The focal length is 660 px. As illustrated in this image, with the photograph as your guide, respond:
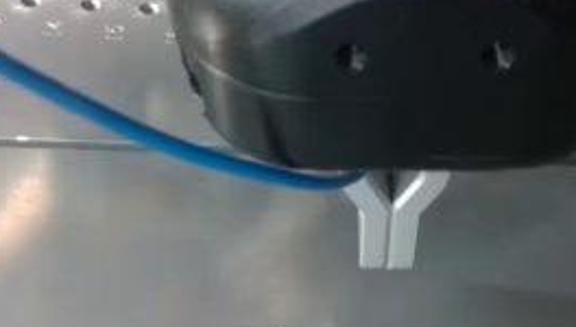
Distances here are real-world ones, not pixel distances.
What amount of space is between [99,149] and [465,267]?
110mm

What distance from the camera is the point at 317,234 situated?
0.183 m

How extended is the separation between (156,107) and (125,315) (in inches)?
2.95

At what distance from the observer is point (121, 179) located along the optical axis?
0.191m

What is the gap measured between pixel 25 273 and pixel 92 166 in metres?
0.038

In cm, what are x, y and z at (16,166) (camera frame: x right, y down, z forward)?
(-7.5, 0.1, 19.1)

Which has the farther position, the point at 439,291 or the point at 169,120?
the point at 169,120

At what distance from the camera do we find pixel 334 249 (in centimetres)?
17.9

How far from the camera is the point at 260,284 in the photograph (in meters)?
0.170

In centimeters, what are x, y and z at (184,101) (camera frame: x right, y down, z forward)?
(-3.3, -2.0, 21.6)

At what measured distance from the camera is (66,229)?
0.177m

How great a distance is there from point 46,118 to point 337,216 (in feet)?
0.301

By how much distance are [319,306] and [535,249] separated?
0.067 m

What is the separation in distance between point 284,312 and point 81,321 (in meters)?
0.048

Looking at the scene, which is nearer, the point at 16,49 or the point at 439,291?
the point at 439,291

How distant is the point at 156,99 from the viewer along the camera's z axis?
216 millimetres

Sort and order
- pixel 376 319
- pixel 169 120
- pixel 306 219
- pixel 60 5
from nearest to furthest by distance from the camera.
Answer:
pixel 376 319 < pixel 306 219 < pixel 169 120 < pixel 60 5

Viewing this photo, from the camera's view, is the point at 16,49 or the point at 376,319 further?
the point at 16,49

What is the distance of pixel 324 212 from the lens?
0.189 metres

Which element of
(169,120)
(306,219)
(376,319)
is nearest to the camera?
(376,319)

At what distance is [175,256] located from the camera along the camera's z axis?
0.572ft

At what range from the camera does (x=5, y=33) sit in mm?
232

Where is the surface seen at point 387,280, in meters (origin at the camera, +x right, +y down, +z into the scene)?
(0.026, 0.031, 0.174)
